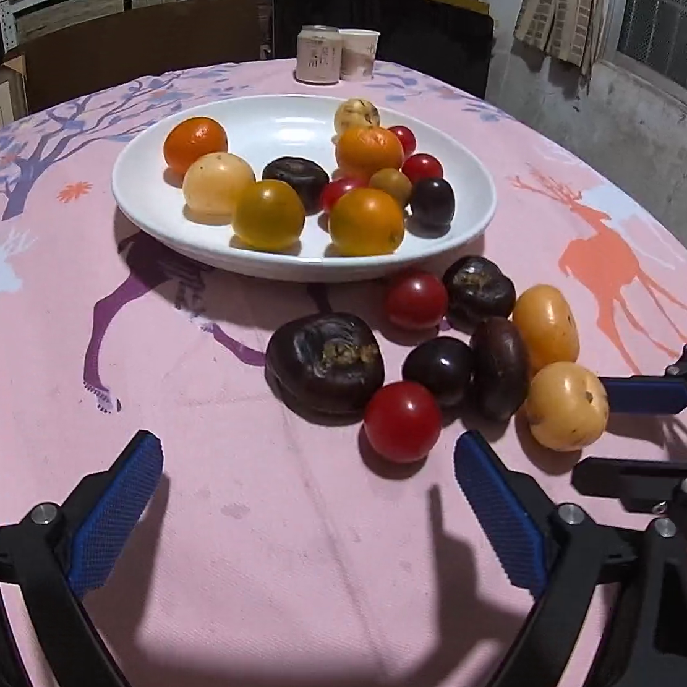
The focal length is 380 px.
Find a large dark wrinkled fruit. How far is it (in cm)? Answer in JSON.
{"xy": [324, 362], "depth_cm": 14.1}
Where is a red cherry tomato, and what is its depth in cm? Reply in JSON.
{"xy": [401, 421], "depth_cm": 12.2}
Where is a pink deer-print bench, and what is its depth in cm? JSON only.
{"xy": [3, 481], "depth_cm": 11.1}
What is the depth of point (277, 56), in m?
1.08
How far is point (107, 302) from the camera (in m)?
0.18
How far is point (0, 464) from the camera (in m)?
0.12
